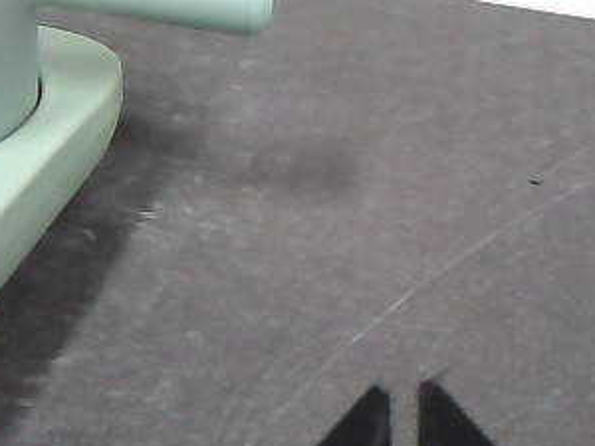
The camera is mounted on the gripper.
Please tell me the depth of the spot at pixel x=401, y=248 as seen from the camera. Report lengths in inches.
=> Approx. 15.4 inches
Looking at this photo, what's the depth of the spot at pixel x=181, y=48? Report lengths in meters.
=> Approx. 0.552 meters
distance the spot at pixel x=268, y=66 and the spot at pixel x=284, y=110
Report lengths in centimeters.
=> Approx. 5.9 centimeters
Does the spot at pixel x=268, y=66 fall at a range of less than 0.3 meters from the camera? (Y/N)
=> N
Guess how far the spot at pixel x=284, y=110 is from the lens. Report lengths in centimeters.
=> Approx. 49.6 centimeters
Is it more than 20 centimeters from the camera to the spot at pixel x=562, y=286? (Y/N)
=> Y
